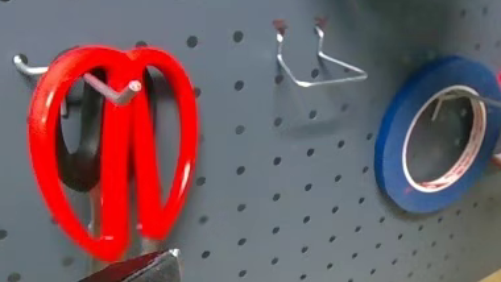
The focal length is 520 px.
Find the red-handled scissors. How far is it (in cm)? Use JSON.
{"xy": [128, 125], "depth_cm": 20.6}
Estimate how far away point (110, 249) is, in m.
0.229
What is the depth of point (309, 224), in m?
0.346
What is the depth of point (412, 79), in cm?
33.2
